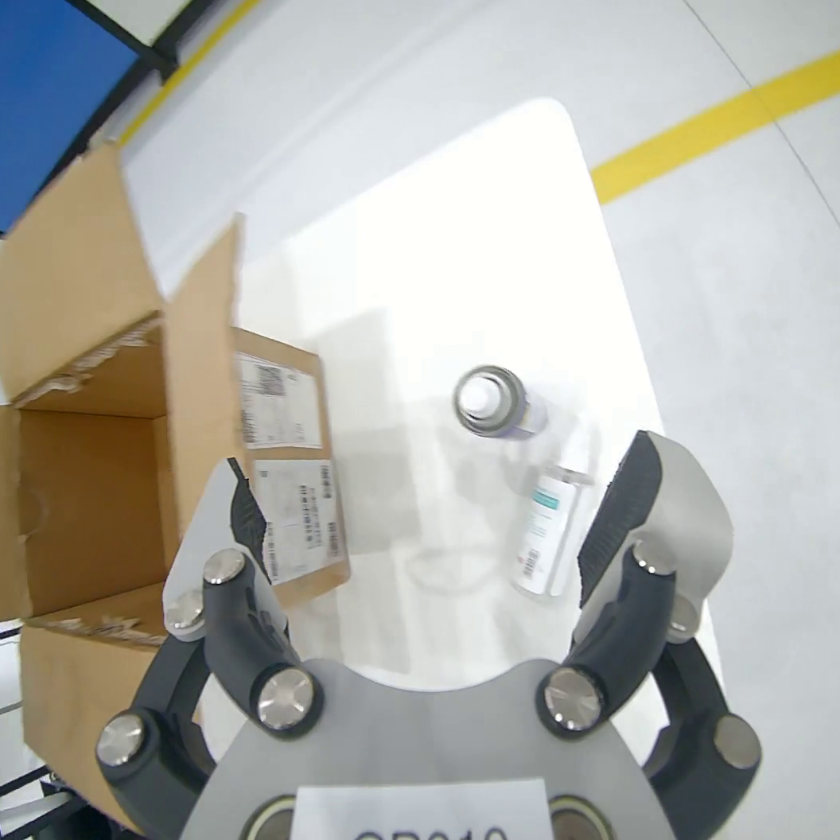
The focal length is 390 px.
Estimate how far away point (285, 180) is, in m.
1.313
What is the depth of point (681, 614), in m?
0.074
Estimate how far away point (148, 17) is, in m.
1.495
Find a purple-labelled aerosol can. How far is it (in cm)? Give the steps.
Pixel: (492, 401)
Edge pixels: (497, 437), (504, 368)
Apparent size = √((504 − 497)² + (437 − 368)²) = 69 px
Physical size ≈ 4.2 cm
Depth = focal length × physical size / apparent size = 390 × 4.2 / 69 = 23.7 cm
